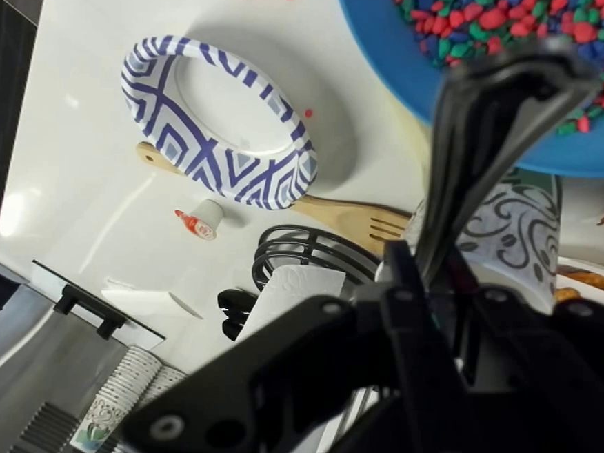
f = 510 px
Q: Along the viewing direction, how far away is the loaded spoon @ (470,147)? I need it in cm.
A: 11.6
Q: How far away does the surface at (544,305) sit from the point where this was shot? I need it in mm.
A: 213
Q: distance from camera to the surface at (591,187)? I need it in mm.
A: 288
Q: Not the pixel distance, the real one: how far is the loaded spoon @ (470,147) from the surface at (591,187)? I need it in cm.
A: 21.6
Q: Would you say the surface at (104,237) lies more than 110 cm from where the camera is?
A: No
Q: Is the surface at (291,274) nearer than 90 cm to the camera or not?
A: Yes
